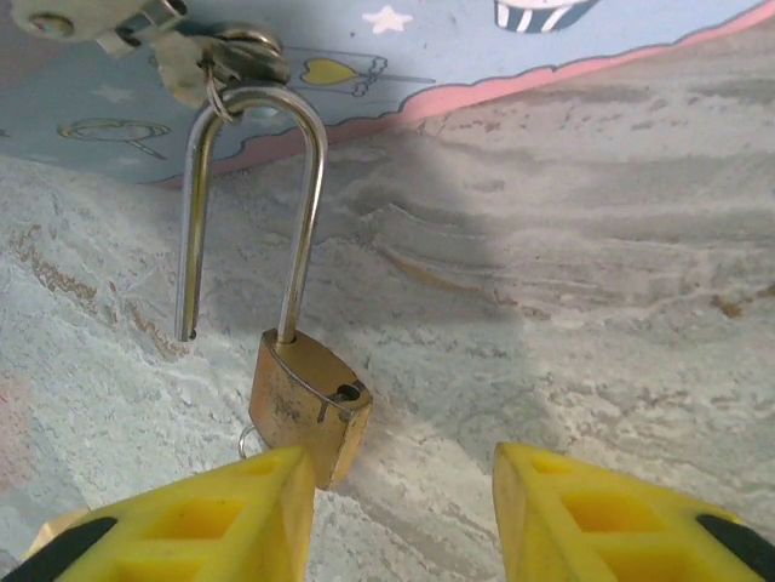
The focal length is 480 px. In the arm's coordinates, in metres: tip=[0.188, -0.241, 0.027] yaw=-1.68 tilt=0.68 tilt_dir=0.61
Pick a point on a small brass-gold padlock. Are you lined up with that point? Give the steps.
Small brass-gold padlock: pixel (309, 406)
Where the gripper would land if lowered vertically: (429, 452)
Offset right in the picture ≈ -0.018 m
Offset up in the picture ≈ 0.012 m
Picture right, in the arm's axes = (cos(yaw), sin(yaw)) = (cos(-1.68), sin(-1.68)) = (-0.109, -0.994)
Picture up, in the arm's axes = (-sin(yaw), cos(yaw)) = (0.994, -0.109)
Move = offset right × picture right + offset up × picture up = -0.018 × (-0.109, -0.994) + 0.012 × (0.994, -0.109) = (0.014, 0.017) m
New position = tip + move = (0.188, -0.241) + (0.014, 0.017) = (0.202, -0.224) m
Length of the move = √(0.014² + 0.017²) = 0.022 m
Lined up (within 0.02 m)? 0.022 ≥ 0.02, so no
